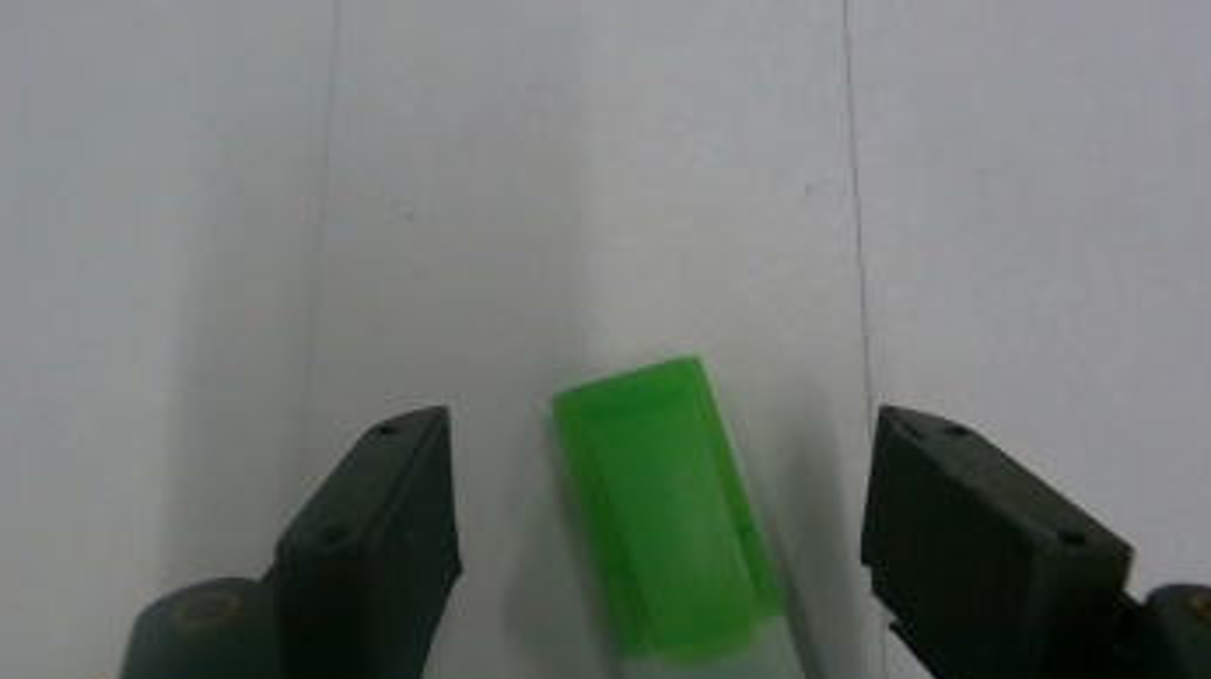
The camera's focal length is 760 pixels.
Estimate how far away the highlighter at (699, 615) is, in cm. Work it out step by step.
Real size ~ 2.2 cm
Opposite edges: (616, 639), (778, 594)
Apparent size = sqrt((778 - 616)**2 + (639 - 594)**2) = 168 px
Distance from the camera = focal length * real size / apparent size = 760 * 2.2 / 168 = 10.0 cm
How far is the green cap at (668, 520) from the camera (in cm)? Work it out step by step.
Real size ~ 3.9 cm
Opposite edges: (626, 377), (709, 655)
Apparent size = sqrt((709 - 626)**2 + (655 - 377)**2) = 290 px
Distance from the camera = focal length * real size / apparent size = 760 * 3.9 / 290 = 10.2 cm
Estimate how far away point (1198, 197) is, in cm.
12.1
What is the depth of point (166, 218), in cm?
12.7
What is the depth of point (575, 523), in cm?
11.6
